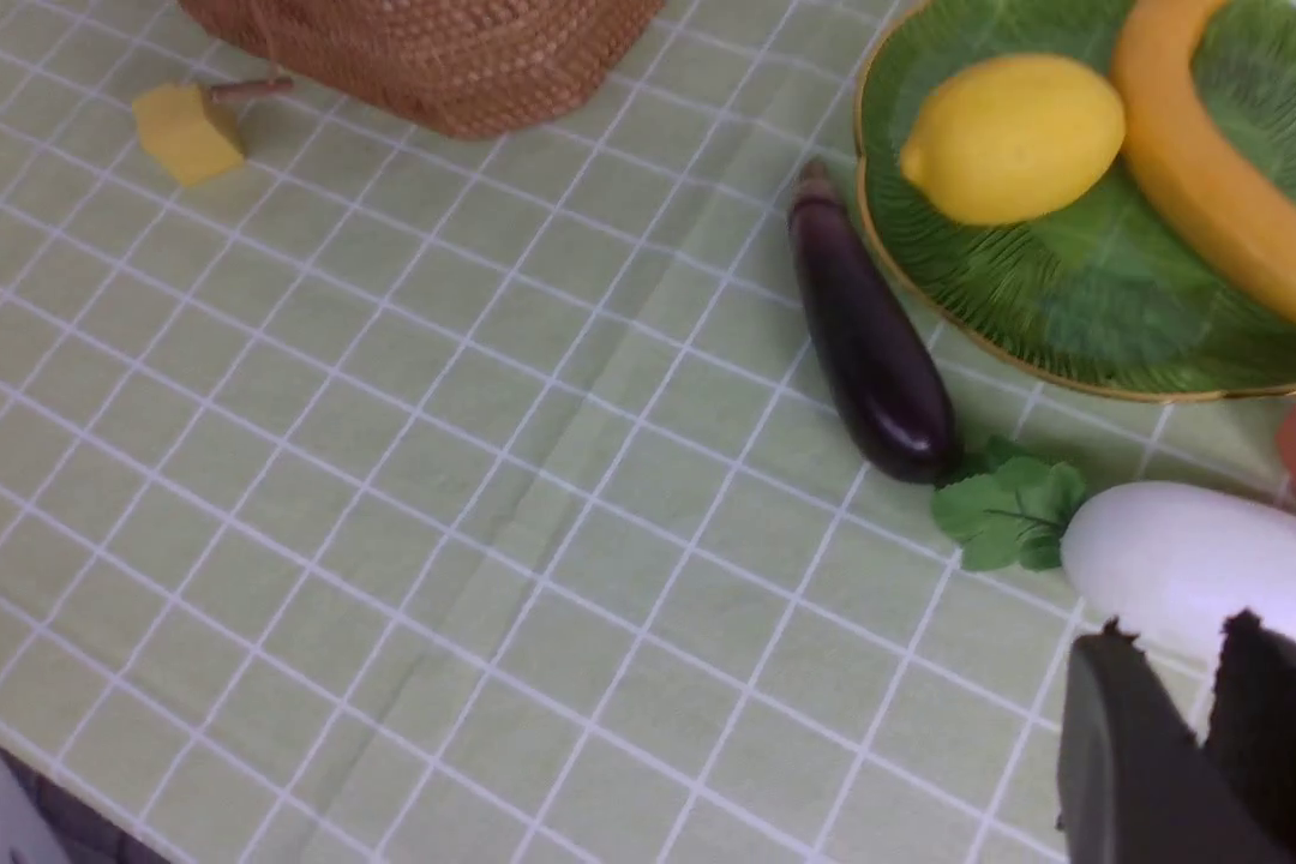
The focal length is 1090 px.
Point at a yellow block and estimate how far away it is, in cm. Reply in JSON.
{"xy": [187, 132], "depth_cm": 53.3}
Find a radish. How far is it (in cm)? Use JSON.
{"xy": [1255, 589], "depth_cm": 35.2}
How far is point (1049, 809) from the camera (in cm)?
37.9
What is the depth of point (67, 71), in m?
0.614
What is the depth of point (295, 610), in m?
0.458
